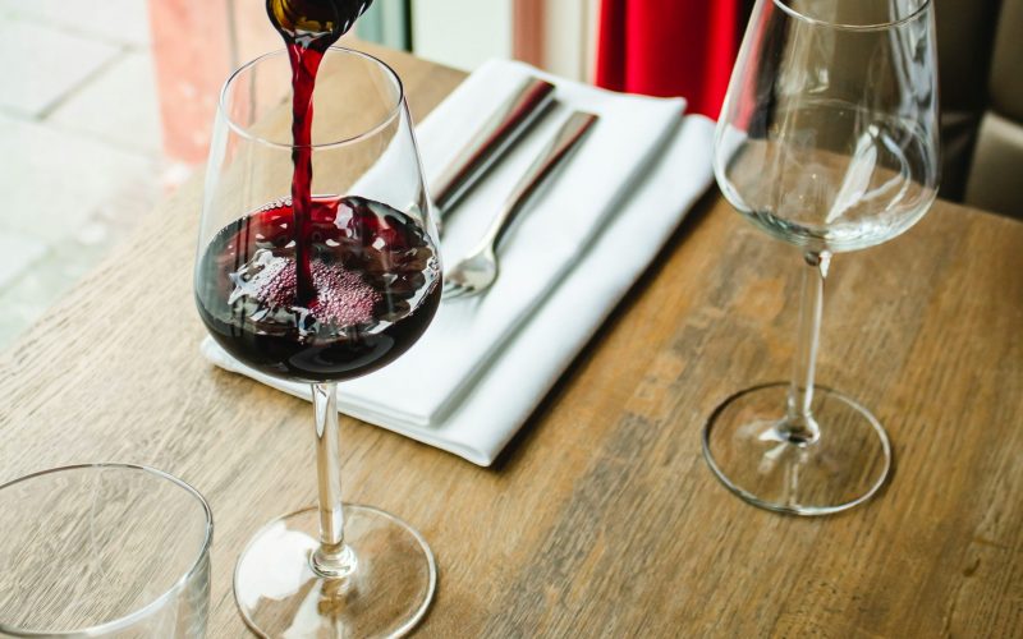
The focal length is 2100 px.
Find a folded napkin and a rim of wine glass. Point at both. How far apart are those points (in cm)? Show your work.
Folded napkin: pixel (532, 257), depth ≈ 96.4 cm
Rim of wine glass: pixel (320, 145), depth ≈ 73.0 cm
Offset in the image plane ≈ 8.3 cm
Depth offset = 96.4 − 73.0 = 23.4 cm
Distance = √(offset in the image plane² + depth offset²) = √(8.3² + 23.4²) = 24.8 cm
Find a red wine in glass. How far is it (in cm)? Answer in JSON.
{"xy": [344, 281], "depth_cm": 76.3}
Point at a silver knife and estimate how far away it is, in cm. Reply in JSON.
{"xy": [491, 142], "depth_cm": 102.9}
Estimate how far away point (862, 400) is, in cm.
91.9
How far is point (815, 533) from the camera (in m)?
0.85
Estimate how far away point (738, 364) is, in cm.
93.5
